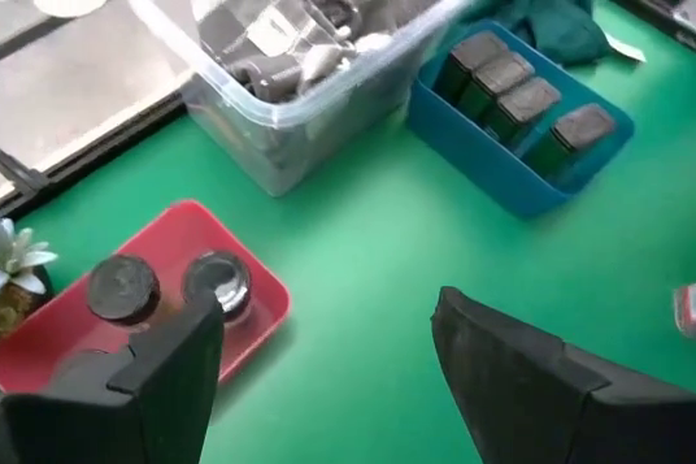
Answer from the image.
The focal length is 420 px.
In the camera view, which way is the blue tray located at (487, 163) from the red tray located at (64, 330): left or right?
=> right
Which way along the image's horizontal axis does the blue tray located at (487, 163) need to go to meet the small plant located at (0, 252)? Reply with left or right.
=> left
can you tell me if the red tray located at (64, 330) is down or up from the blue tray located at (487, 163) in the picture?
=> down
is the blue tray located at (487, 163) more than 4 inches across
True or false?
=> true
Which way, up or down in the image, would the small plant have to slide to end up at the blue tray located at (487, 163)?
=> up
